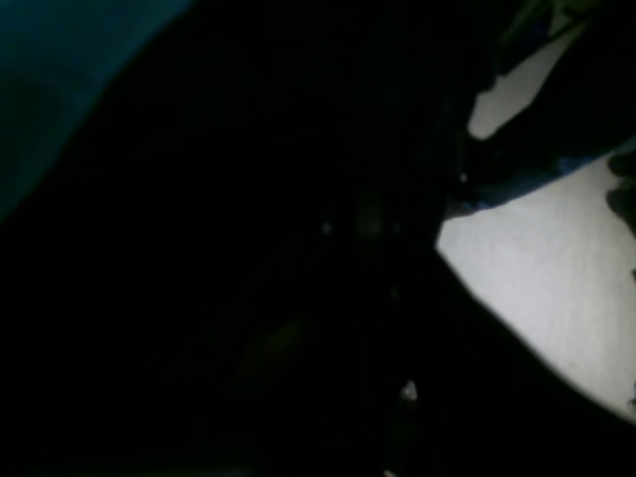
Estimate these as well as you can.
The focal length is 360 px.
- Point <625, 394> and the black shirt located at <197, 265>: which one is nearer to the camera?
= black shirt located at <197, 265>
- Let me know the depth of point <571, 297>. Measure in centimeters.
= 109.8
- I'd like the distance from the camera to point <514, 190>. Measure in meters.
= 0.870
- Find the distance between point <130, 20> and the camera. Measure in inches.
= 7.8
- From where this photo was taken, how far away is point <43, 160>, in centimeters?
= 17.1
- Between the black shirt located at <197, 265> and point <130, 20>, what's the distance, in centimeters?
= 13.7
